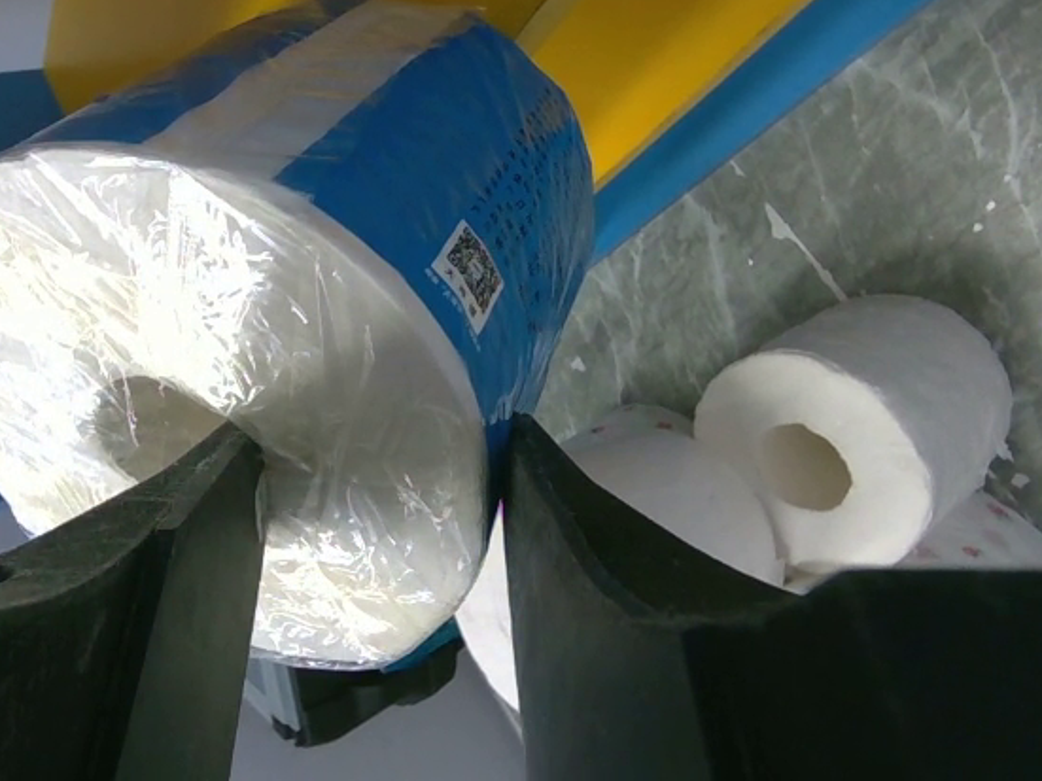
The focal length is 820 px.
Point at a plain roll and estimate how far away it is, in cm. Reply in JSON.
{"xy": [855, 416], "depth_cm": 32.7}
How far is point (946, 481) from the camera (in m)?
0.322
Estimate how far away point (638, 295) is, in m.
0.518
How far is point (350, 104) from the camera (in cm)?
12.8
